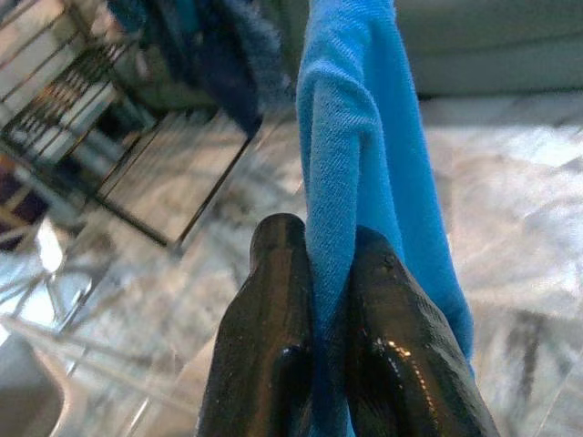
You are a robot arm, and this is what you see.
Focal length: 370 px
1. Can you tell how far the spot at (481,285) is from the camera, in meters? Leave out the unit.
0.855
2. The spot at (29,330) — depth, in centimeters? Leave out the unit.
73.2
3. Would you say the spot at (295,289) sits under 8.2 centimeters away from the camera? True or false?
true
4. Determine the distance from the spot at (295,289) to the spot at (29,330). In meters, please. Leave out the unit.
0.879
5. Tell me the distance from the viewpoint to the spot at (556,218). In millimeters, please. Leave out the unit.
879
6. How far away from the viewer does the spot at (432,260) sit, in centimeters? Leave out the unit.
12.9
